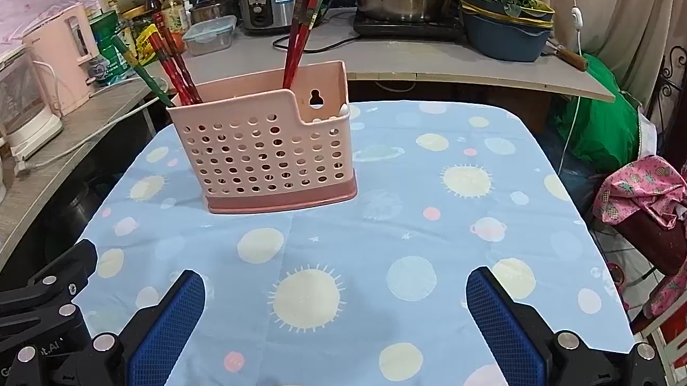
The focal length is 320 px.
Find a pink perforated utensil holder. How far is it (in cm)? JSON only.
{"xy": [256, 149], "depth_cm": 32.2}
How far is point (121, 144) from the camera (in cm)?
66.2
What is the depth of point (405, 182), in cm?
39.0
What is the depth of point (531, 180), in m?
0.371
